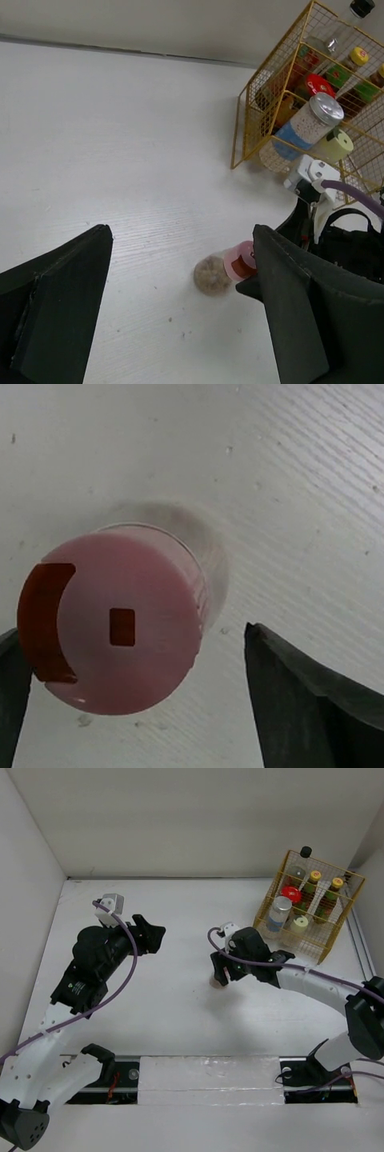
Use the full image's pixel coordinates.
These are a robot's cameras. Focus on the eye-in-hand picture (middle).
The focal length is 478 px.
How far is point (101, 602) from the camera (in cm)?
11.4
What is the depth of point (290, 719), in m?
0.102
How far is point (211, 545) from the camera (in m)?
0.211
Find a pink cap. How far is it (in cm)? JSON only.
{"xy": [110, 619], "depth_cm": 11.4}
